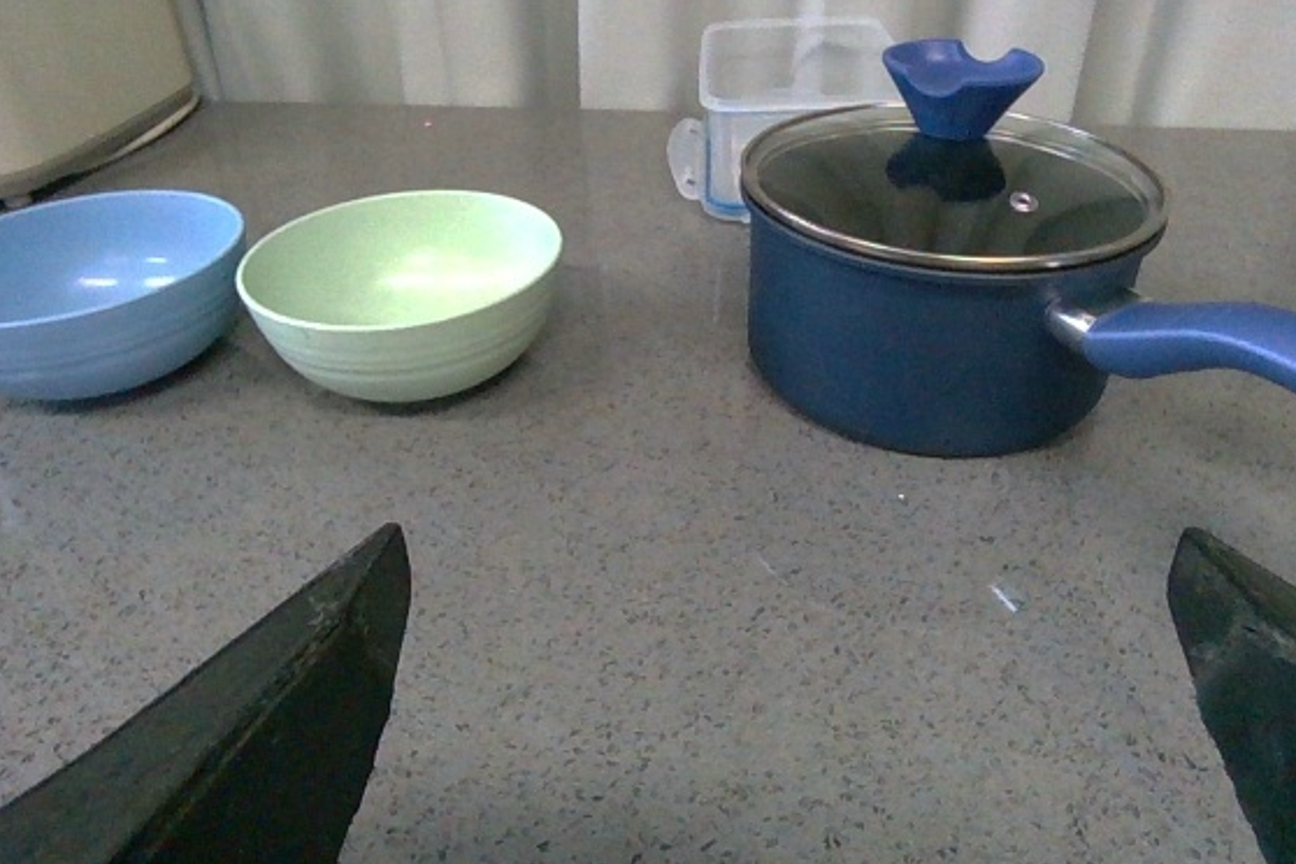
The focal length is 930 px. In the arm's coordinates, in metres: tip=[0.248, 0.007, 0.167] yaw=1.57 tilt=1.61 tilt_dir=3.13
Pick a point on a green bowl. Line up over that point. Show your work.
Green bowl: pixel (405, 293)
Where the gripper would land: below the image
Gap right in the image ≈ -0.149 m
Gap up in the image ≈ 0.323 m
Image right, in the arm's axes = (cos(yaw), sin(yaw)) = (cos(1.57), sin(1.57)) = (0.001, 1.000)
Image up, in the arm's axes = (-sin(yaw), cos(yaw)) = (-1.000, 0.001)
Move = gap right × image right + gap up × image up = -0.149 × (0.001, 1.000) + 0.323 × (-1.000, 0.001) = (-0.323, -0.149) m
Target = tip + move = (0.248, 0.007) + (-0.323, -0.149) = (-0.075, -0.142) m
Length of the move = √((-0.323)² + (-0.149)²) = 0.356 m
Lined up to begin with (within 0.02 m)? 0.356 ≥ 0.02, so no
